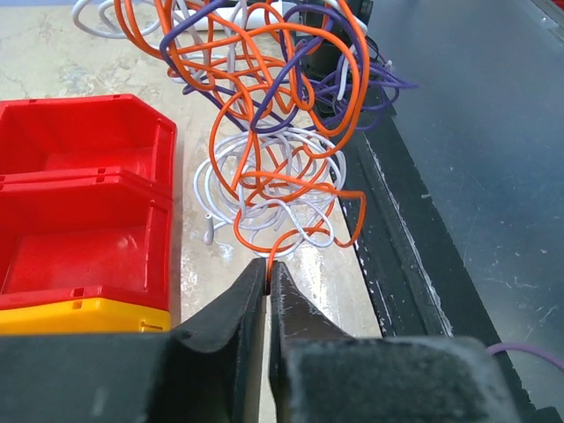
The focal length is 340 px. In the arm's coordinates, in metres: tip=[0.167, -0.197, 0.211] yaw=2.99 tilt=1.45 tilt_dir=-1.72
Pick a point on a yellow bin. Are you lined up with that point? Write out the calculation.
Yellow bin: pixel (92, 315)
Where the gripper would land if lowered straight down: (274, 365)
Gap right in the picture ~ -0.138 m
Gap up in the picture ~ 0.021 m
Picture right, in the arm's axes = (cos(yaw), sin(yaw)) = (cos(2.99), sin(2.99)) = (-0.989, 0.151)
Picture up, in the arm's axes = (-sin(yaw), cos(yaw)) = (-0.151, -0.989)
Move = gap right * picture right + gap up * picture up = -0.138 * (-0.989, 0.151) + 0.021 * (-0.151, -0.989) = (0.133, -0.042) m
Target = tip + move = (0.167, -0.197) + (0.133, -0.042) = (0.300, -0.239) m
Length of the move = sqrt(0.133**2 + (-0.042)**2) = 0.139 m
Lined up (within 0.02 m)? 0.139 >= 0.02, so no
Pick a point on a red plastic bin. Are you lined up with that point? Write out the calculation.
Red plastic bin: pixel (86, 237)
Where the gripper would land if lowered straight down: (274, 365)
Gap right in the picture ~ -0.206 m
Gap up in the picture ~ 0.128 m
Picture right, in the arm's axes = (cos(yaw), sin(yaw)) = (cos(2.99), sin(2.99)) = (-0.989, 0.151)
Picture up, in the arm's axes = (-sin(yaw), cos(yaw)) = (-0.151, -0.989)
Move = gap right * picture right + gap up * picture up = -0.206 * (-0.989, 0.151) + 0.128 * (-0.151, -0.989) = (0.184, -0.158) m
Target = tip + move = (0.167, -0.197) + (0.184, -0.158) = (0.351, -0.355) m
Length of the move = sqrt(0.184**2 + (-0.158)**2) = 0.243 m
Lined up (within 0.02 m)? 0.243 >= 0.02, so no
